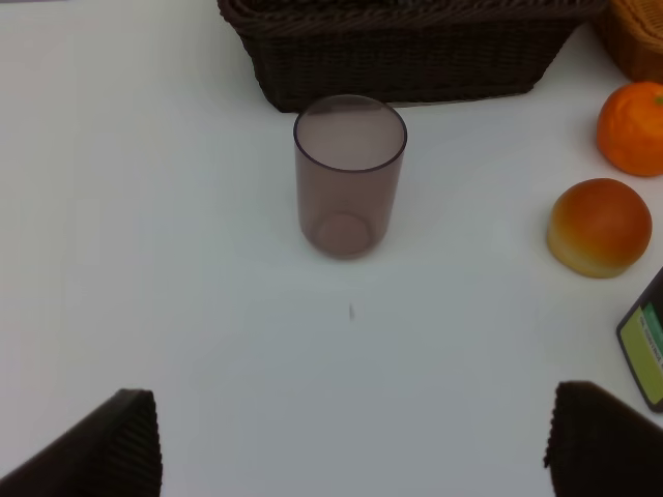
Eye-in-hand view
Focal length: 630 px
[INFO] farther from viewpoint point (501, 96) vs the cup at pixel (349, 174): Point (501, 96).
[INFO] real distance the reddish-orange fruit at pixel (633, 129) to point (629, 112): 1.4 centimetres.
[INFO] point (66, 296) to the cup at pixel (349, 174) dist: 20.2 centimetres.
